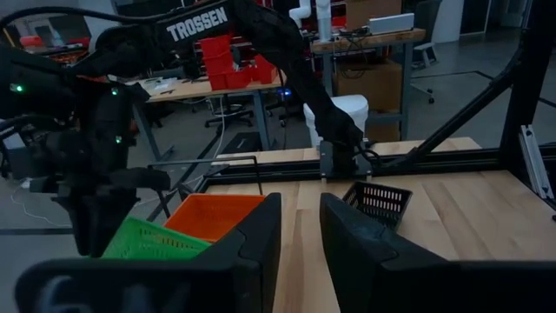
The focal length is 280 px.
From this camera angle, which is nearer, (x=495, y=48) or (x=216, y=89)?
(x=216, y=89)

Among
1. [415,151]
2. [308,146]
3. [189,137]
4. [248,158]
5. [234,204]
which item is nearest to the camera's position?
[234,204]

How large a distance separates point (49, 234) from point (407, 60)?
3.034 meters

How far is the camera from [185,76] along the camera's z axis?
3.037 meters

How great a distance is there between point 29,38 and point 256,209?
4955mm

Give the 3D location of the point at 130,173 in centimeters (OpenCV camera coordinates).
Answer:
(-15.5, 1.5, 29.1)

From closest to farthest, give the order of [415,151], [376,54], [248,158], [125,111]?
[125,111] → [415,151] → [248,158] → [376,54]

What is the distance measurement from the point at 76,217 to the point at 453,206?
62.7 cm

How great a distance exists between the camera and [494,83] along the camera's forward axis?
1.871ft

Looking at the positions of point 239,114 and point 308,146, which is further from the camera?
point 239,114

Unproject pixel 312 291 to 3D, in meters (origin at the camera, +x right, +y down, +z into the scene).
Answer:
(0.050, 0.203, 0.431)

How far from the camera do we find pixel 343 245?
0.079 meters

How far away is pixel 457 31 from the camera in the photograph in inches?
207.76

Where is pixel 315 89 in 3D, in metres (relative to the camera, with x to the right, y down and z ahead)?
(0.073, -0.140, 0.570)

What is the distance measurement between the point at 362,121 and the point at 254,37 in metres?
1.596

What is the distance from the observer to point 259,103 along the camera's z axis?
263.4cm

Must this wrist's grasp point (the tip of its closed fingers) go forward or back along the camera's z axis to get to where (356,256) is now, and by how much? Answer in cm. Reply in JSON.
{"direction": "back", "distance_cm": 3.9}

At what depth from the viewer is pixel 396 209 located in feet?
1.809

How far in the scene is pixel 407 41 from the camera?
2.015m

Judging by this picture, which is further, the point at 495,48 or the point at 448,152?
the point at 495,48

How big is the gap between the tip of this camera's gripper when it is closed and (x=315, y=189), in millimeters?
580

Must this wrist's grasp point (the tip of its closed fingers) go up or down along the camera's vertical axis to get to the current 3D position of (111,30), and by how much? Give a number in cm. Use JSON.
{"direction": "up", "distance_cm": 16.8}

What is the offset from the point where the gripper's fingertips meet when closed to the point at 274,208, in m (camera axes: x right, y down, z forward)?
(-0.012, -0.003, -0.020)

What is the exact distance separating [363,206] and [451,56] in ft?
18.639

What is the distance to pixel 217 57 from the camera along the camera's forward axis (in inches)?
84.12

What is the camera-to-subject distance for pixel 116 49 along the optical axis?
1.062ft

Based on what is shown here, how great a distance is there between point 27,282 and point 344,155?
26.41 inches
